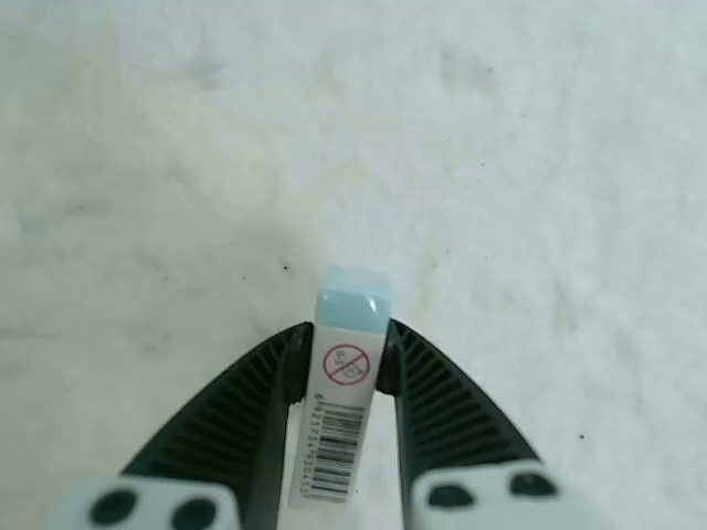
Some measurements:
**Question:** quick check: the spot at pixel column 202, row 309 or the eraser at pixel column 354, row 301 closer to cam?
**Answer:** Going with the eraser at pixel column 354, row 301.

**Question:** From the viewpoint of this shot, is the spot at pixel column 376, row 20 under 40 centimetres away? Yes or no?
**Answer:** Yes

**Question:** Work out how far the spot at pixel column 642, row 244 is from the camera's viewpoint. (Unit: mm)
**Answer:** The spot at pixel column 642, row 244 sits about 180 millimetres away.

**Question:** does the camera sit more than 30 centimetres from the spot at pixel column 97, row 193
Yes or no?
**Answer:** No

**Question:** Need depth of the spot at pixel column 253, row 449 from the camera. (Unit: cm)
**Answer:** The spot at pixel column 253, row 449 sits about 9.0 centimetres away.

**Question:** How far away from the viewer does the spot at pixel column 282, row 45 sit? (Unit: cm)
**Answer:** It's about 17.9 centimetres away.

